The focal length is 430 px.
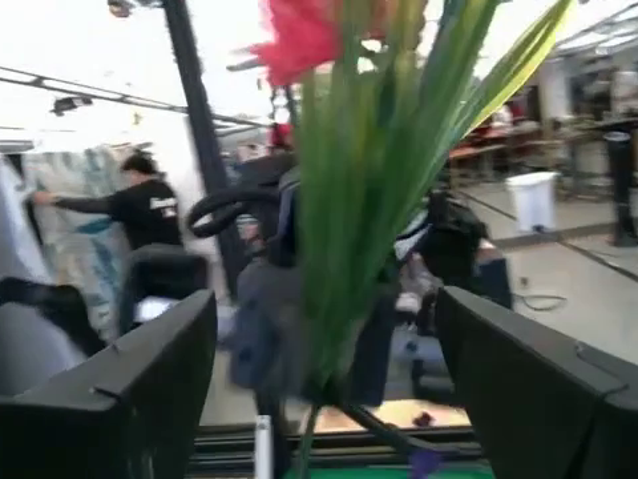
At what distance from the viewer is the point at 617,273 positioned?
3.525m

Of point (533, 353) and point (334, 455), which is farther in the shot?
point (334, 455)

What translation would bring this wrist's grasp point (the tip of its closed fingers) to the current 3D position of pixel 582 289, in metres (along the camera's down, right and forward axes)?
(0.350, 1.938, 3.257)

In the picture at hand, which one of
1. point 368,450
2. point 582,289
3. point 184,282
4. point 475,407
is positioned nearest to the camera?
point 475,407

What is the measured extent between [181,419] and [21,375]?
106.44 inches

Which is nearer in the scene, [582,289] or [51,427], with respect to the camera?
[51,427]

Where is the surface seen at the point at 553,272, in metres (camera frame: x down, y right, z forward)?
(0.274, 1.961, 3.814)

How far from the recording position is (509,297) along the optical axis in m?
2.624

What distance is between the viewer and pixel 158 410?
7.2 cm

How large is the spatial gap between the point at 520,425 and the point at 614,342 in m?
3.076

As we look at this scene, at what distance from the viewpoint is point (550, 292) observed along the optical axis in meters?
3.451

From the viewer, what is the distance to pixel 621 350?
8.304 feet

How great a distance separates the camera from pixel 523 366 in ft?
0.250

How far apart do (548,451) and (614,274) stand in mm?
4098

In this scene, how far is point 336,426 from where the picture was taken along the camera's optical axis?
2.718 ft

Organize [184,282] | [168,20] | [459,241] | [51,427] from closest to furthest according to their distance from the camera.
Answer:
1. [51,427]
2. [184,282]
3. [459,241]
4. [168,20]

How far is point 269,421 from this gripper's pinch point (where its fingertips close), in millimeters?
691

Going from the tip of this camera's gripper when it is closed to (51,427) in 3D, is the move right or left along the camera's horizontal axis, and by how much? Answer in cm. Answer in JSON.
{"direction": "left", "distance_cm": 2.8}

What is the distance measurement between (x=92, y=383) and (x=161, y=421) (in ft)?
0.060

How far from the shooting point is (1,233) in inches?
87.10

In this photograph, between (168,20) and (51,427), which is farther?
(168,20)

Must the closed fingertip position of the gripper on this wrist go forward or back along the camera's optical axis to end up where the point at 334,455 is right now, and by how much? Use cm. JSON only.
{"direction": "forward", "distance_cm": 66.4}

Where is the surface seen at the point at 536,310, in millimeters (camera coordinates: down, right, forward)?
(501, 1520, 3182)

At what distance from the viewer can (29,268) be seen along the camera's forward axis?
2.354 metres

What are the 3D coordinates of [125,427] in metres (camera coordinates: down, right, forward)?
(0.027, -0.028, 0.060)

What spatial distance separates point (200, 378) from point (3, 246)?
272.2 centimetres

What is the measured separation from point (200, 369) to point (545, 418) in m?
0.067
